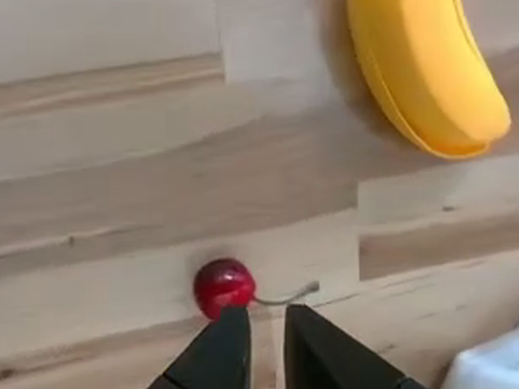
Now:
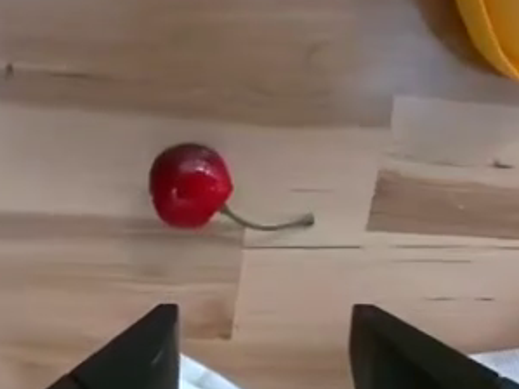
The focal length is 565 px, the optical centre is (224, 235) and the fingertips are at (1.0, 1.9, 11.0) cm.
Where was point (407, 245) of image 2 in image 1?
[393, 283]
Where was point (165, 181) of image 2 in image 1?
[205, 291]
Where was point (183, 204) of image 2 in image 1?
[223, 305]
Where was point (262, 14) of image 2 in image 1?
[248, 153]
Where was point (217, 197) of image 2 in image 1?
[246, 292]
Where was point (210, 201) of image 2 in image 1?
[241, 296]
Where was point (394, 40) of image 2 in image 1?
[347, 145]
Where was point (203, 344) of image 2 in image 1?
out of view
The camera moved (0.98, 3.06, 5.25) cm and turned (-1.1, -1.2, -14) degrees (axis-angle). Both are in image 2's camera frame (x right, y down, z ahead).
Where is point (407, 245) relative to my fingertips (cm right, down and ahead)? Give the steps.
In image 1: (393, 283)
Lens distortion: small
Without the rotation = (393, 283) rotated by (1.1, 1.2, 14) degrees = (390, 313)
Shift in y = 313 - 245 = 68 px
Pixels from centre = 313 - 235 = 78 px
Depth = (focal length · move down - pixels from centre · move ahead) / shift = (565 · 3.06 - 78 · 5.25) / 68 = (1728.9 - 409.5) / 68 = 1319.4 / 68 = 19.4 cm
Right of the camera = (x - centre x) · depth / focal length = (407 - 224) · 19.4 / 565 = 6.3 cm
Down from the camera = (y - centre y) · depth / focal length = (245 - 235) · 19.4 / 565 = 0.3 cm
Offset = (right, down, depth) - fingertips = (6.3, 0.3, 19.4) - (1.0, 1.9, 11.0) = (5.3, -1.6, 8.4) cm
Between the fingers? no
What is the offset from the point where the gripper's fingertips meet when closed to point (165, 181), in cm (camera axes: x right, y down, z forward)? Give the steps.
In image 1: (205, 291)
Lens distortion: small
Without the rotation = (205, 291) rotated by (1.1, 1.2, 14) degrees = (205, 275)
Shift in y = 275 - 181 = 94 px
Pixels from centre = 275 - 235 = 40 px
Depth = (focal length · move down - pixels from centre · move ahead) / shift = (565 · 3.06 - 40 · 5.25) / 94 = (1728.9 - 210) / 94 = 1518.9 / 94 = 16.2 cm
Right of the camera = (x - centre x) · depth / focal length = (165 - 224) · 16.2 / 565 = -1.7 cm
Down from the camera = (y - centre y) · depth / focal length = (181 - 235) · 16.2 / 565 = -1.5 cm
Offset = (right, down, depth) - fingertips = (-1.7, -1.5, 16.2) - (1.0, 1.9, 11.0) = (-2.7, -3.4, 5.2) cm
Between the fingers? no
